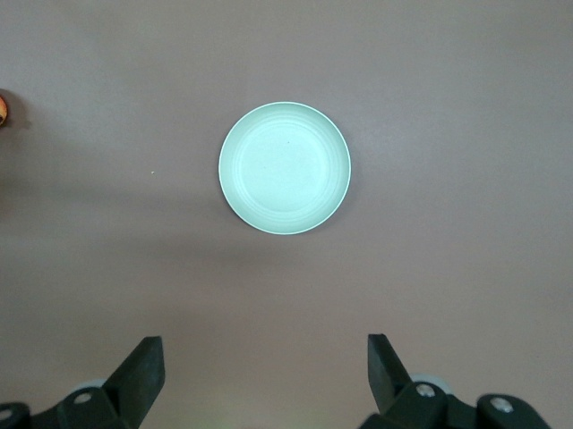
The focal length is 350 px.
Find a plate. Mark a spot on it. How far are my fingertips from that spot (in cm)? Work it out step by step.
Where the fingertips would meet: at (265, 341), depth ≈ 16.4 cm
Plate: at (285, 156), depth ≈ 60.7 cm
Ahead = object depth - fingertip depth = 60.7 - 16.4 = 44.3 cm
Right of the fingertips ≈ 0.5 cm
Down from the fingertips ≈ -16.3 cm
Distance = √(ahead² + right² + down²) = √(44.3² + 0.5² + (-16.3)²) = 47.2 cm
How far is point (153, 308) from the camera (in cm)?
65.4
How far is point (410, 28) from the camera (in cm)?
57.7
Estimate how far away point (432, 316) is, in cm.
64.4
